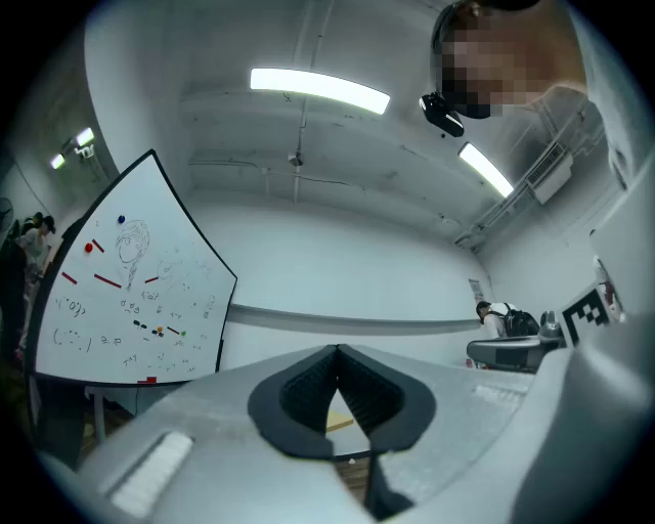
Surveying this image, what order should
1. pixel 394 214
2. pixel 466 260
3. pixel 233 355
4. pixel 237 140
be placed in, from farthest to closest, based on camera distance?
1. pixel 466 260
2. pixel 394 214
3. pixel 237 140
4. pixel 233 355

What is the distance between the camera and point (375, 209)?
218.9 centimetres

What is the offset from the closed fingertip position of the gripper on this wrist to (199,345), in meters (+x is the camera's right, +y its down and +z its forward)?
(-0.863, 0.468, 0.634)

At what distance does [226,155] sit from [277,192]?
95.0cm

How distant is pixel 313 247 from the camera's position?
174.3 centimetres

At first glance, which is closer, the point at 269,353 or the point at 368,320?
the point at 269,353

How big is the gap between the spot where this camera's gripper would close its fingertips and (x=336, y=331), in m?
1.503

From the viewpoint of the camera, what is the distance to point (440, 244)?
7.997ft

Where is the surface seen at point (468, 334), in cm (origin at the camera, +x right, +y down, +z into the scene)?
(211.5, 107.5, 179.6)

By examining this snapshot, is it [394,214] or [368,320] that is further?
[394,214]

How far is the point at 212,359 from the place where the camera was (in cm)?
86.1

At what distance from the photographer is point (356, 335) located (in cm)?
150.1

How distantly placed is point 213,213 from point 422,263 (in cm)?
294.9

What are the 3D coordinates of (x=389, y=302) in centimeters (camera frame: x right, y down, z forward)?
(63.3, 41.2, 160.2)

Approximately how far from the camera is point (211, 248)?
895 mm

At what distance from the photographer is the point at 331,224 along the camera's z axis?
1993 millimetres

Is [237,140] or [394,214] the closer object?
[237,140]

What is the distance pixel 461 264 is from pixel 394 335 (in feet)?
6.449

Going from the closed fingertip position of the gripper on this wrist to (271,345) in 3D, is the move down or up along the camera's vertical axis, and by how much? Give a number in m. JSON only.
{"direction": "down", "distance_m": 0.691}

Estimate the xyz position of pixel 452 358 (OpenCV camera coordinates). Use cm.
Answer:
(162.3, 125.9, 155.1)

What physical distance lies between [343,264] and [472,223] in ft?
9.394

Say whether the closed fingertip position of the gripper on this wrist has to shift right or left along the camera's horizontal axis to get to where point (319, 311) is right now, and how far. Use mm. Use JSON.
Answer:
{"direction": "left", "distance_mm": 117}

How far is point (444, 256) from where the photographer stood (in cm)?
228.9

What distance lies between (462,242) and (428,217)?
1121 mm

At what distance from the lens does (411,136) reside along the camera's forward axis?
1428 millimetres

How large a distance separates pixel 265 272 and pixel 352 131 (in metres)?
1.888

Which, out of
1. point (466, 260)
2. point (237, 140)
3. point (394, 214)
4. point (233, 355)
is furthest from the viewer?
point (466, 260)
